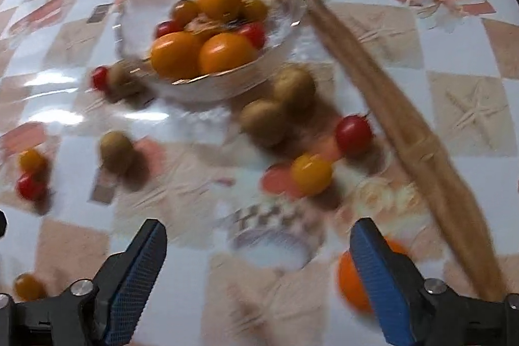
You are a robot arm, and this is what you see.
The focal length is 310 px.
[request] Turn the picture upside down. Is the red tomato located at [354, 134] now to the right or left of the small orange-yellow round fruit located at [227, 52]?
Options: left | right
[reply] left
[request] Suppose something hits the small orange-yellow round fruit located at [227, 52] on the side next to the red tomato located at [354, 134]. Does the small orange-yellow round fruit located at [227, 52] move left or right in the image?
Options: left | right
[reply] left
